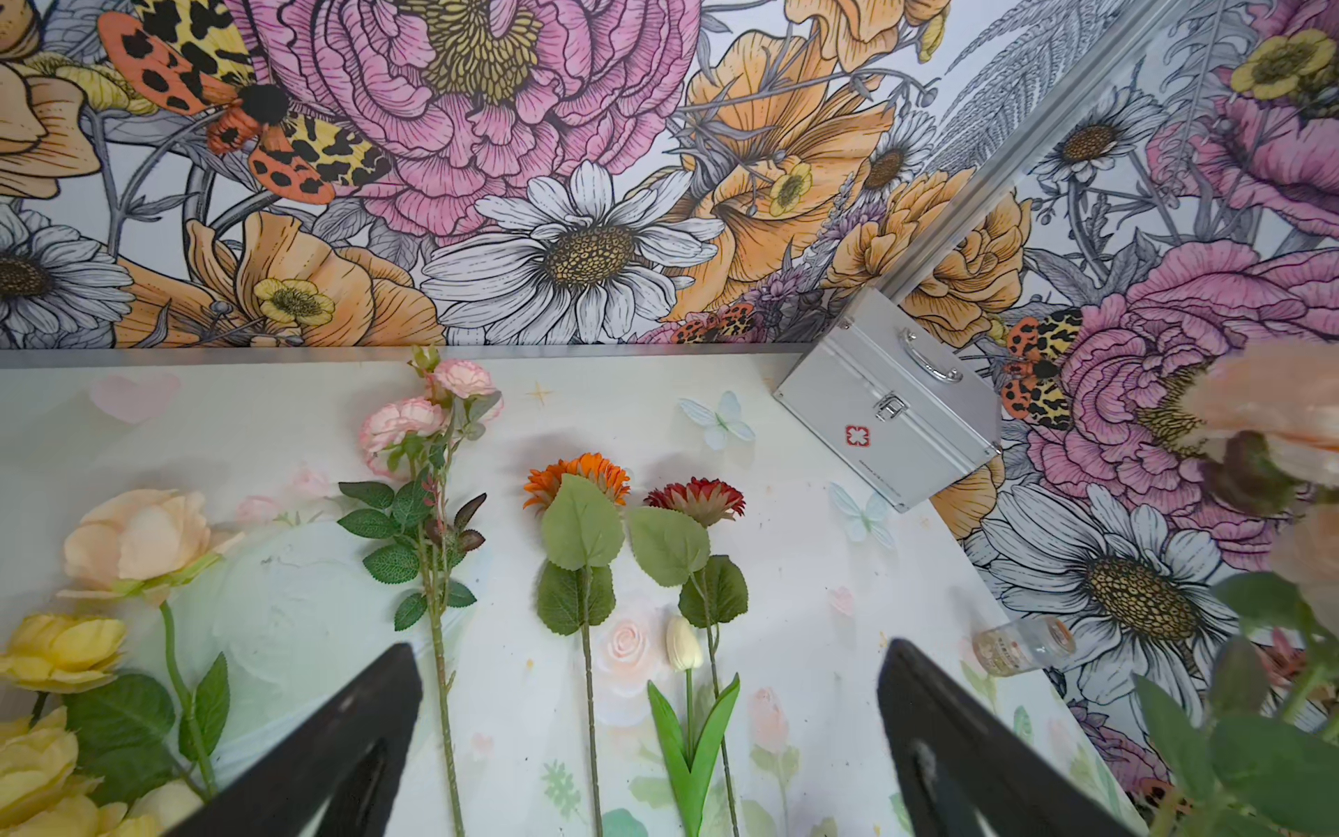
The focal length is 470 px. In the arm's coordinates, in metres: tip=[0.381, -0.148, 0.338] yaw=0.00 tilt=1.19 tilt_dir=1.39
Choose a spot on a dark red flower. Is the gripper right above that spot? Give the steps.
Dark red flower: at (696, 496)
Spot straight below the gripper: (463, 774)
Gap right in the image ≈ 0.169 m
Gap up in the image ≈ 0.215 m
Image right, in the arm's axes = (cos(yaw), sin(yaw)) = (cos(0.00), sin(0.00)) = (1.000, 0.000)
Image up, in the arm's axes = (-sin(yaw), cos(yaw)) = (0.000, 1.000)
Move = gap right * image right + gap up * image up = 0.169 * (1.000, 0.000) + 0.215 * (0.000, 1.000) = (0.169, 0.215) m
New position = tip + move = (0.381, -0.148) + (0.169, 0.215) = (0.550, 0.067) m
Length of the move = sqrt(0.169^2 + 0.215^2) = 0.273 m
Lined up (within 0.02 m)? 0.273 >= 0.02, so no
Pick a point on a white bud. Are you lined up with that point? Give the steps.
White bud: at (684, 642)
Spot straight below the gripper: (463, 774)
Gap right in the image ≈ 0.164 m
Gap up in the image ≈ 0.091 m
Image right, in the arm's axes = (cos(yaw), sin(yaw)) = (cos(0.00), sin(0.00)) = (1.000, 0.000)
Image up, in the arm's axes = (-sin(yaw), cos(yaw)) = (0.000, 1.000)
Move = gap right * image right + gap up * image up = 0.164 * (1.000, 0.000) + 0.091 * (0.000, 1.000) = (0.164, 0.091) m
New position = tip + move = (0.381, -0.148) + (0.164, 0.091) = (0.545, -0.057) m
Length of the move = sqrt(0.164^2 + 0.091^2) = 0.188 m
Lined up (within 0.02 m)? 0.188 >= 0.02, so no
